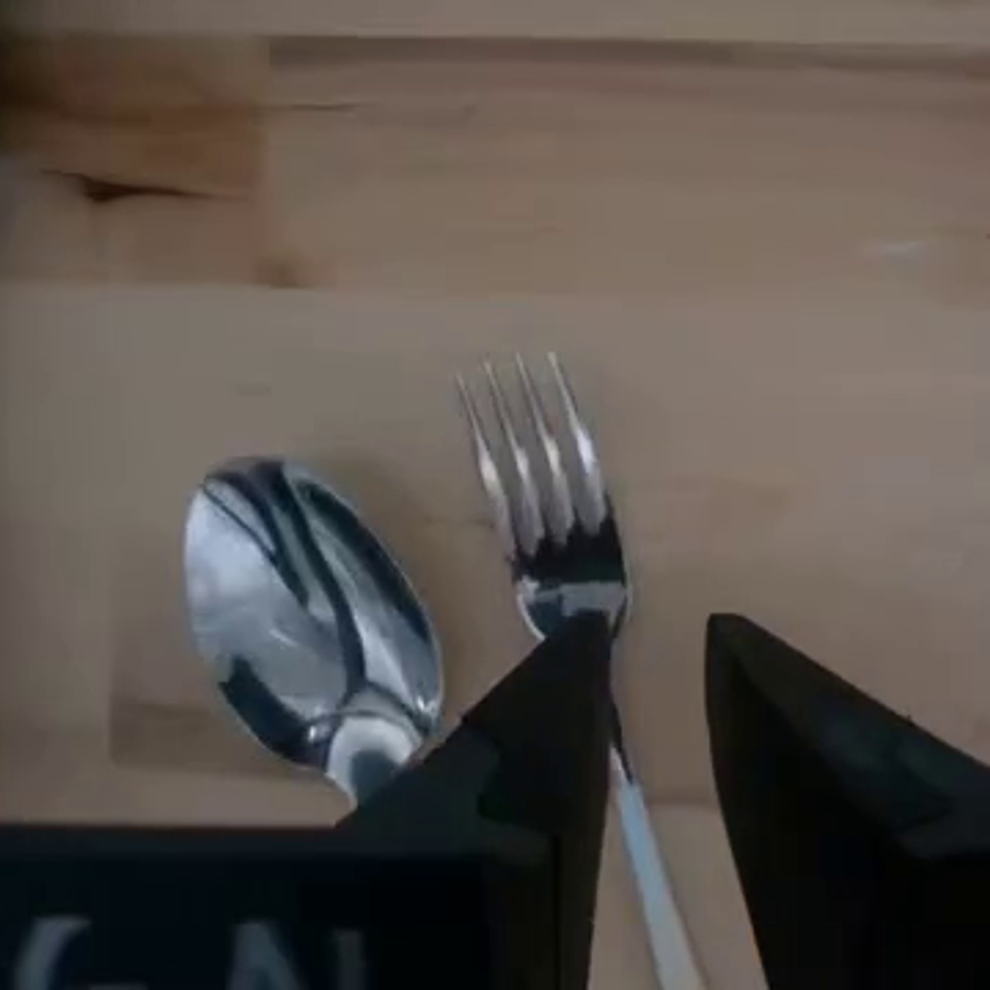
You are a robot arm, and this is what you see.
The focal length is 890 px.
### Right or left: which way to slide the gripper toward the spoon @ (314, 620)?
My answer: left.

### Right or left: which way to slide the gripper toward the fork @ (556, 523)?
My answer: left.

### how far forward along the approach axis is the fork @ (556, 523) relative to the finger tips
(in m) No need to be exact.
Something like 0.06 m.

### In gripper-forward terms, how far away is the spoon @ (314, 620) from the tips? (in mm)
Approximately 47 mm.

